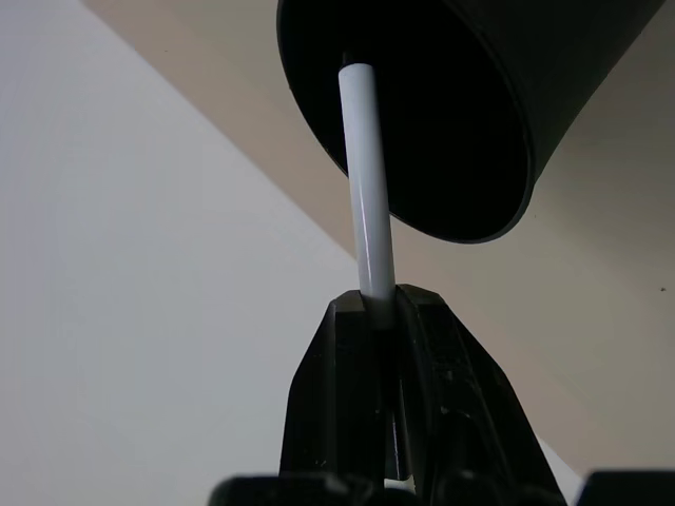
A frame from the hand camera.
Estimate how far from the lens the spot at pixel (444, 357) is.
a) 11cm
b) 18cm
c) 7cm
c)

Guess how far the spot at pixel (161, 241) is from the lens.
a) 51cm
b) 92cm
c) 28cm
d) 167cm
a)

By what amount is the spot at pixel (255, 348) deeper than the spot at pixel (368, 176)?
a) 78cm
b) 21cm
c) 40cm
c)

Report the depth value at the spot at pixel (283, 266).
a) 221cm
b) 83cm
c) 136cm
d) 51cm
d)

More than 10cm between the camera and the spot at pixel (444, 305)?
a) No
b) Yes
a)

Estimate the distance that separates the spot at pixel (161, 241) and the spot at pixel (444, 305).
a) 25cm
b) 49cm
b)

